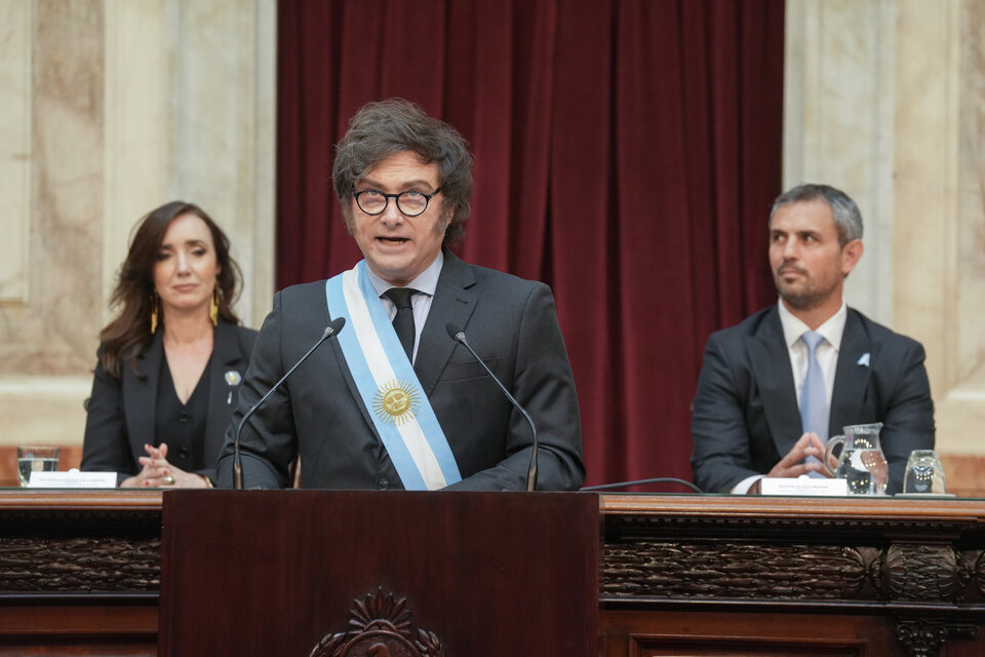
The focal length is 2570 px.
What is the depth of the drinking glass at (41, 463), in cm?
587.1
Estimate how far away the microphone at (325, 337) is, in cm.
419.5
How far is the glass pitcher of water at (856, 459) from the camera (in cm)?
564.8
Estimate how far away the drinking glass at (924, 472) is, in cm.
559.4
